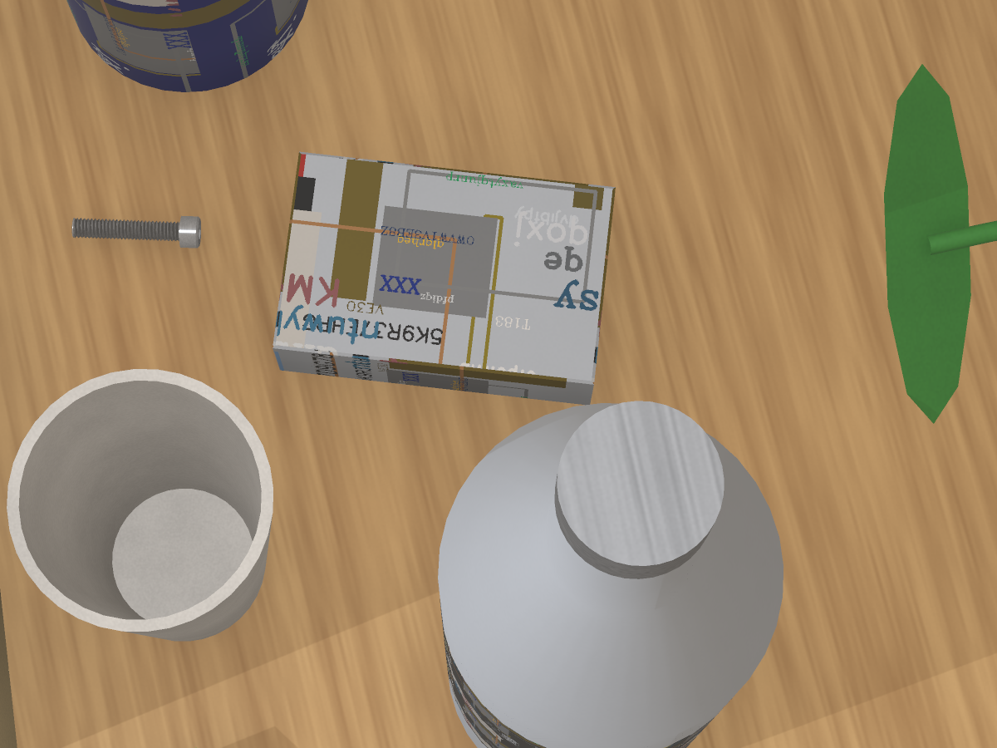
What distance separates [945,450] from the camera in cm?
80.6

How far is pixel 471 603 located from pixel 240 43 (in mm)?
254

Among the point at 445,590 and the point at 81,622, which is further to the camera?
the point at 81,622

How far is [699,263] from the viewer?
817 mm

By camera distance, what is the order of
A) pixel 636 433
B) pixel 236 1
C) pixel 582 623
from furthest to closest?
pixel 236 1 > pixel 582 623 > pixel 636 433

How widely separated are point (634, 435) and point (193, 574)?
0.317 metres

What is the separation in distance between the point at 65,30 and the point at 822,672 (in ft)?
0.962

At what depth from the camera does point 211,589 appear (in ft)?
2.597

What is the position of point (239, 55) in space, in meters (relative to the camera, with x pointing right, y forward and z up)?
(-0.075, 0.801, 0.092)

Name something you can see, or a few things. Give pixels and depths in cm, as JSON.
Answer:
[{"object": "bottle", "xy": [606, 582], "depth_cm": 52.4}, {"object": "cup", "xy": [144, 505], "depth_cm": 79.6}]

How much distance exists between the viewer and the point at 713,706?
23.68 inches

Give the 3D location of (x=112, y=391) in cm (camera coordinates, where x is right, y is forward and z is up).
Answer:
(-9.8, 70.3, -0.4)

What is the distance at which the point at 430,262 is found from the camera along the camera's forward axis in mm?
784

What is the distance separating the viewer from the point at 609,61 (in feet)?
2.722

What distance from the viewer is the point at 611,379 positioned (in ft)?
2.655

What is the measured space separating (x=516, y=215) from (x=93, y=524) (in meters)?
0.147

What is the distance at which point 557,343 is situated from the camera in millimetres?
780

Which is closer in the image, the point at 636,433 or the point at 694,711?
the point at 636,433
